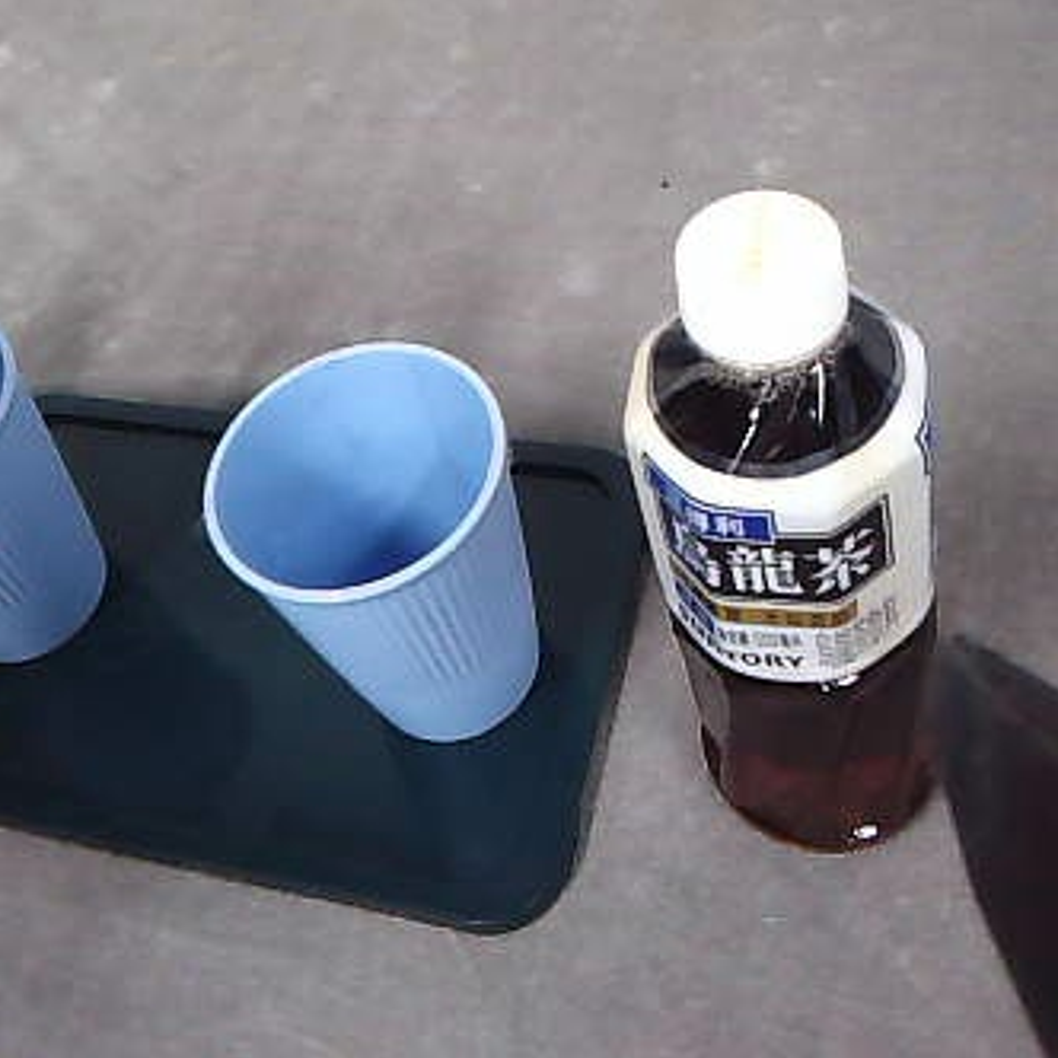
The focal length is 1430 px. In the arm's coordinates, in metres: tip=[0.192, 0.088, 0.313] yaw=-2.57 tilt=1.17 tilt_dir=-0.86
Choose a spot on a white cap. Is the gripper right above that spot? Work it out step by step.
White cap: pixel (763, 282)
Spot straight below the gripper: below the image
Error right in the image ≈ 0.037 m
Error up in the image ≈ 0.125 m
Image right, in the arm's axes = (cos(yaw), sin(yaw)) = (cos(-2.57), sin(-2.57)) = (-0.841, -0.541)
Image up, in the arm's axes = (-sin(yaw), cos(yaw)) = (0.541, -0.841)
Move = error right × image right + error up × image up = 0.037 × (-0.841, -0.541) + 0.125 × (0.541, -0.841) = (0.037, -0.125) m
Target = tip + move = (0.192, 0.088) + (0.037, -0.125) = (0.229, -0.037) m
Length of the move = √(0.037² + (-0.125)²) = 0.130 m
Lined up (within 0.02 m)? 0.130 ≥ 0.02, so no
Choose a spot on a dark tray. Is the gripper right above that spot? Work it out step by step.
Dark tray: pixel (189, 737)
Spot straight below the gripper: below the image
Error right in the image ≈ -0.162 m
Error up in the image ≈ 0.165 m
Image right, in the arm's axes = (cos(yaw), sin(yaw)) = (cos(-2.57), sin(-2.57)) = (-0.841, -0.541)
Image up, in the arm's axes = (-sin(yaw), cos(yaw)) = (0.541, -0.841)
Move = error right × image right + error up × image up = -0.162 × (-0.841, -0.541) + 0.165 × (0.541, -0.841) = (0.226, -0.051) m
Target = tip + move = (0.192, 0.088) + (0.226, -0.051) = (0.418, 0.037) m
Length of the move = √(0.226² + (-0.051)²) = 0.232 m
Lined up (within 0.02 m)? 0.232 ≥ 0.02, so no
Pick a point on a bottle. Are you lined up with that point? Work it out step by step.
Bottle: pixel (775, 409)
Spot straight below the gripper: below the image
Error right in the image ≈ 0.033 m
Error up in the image ≈ 0.116 m
Image right, in the arm's axes = (cos(yaw), sin(yaw)) = (cos(-2.57), sin(-2.57)) = (-0.841, -0.541)
Image up, in the arm's axes = (-sin(yaw), cos(yaw)) = (0.541, -0.841)
Move = error right × image right + error up × image up = 0.033 × (-0.841, -0.541) + 0.116 × (0.541, -0.841) = (0.035, -0.115) m
Target = tip + move = (0.192, 0.088) + (0.035, -0.115) = (0.227, -0.027) m
Length of the move = √(0.035² + (-0.115)²) = 0.120 m
Lined up (within 0.02 m)? 0.120 ≥ 0.02, so no
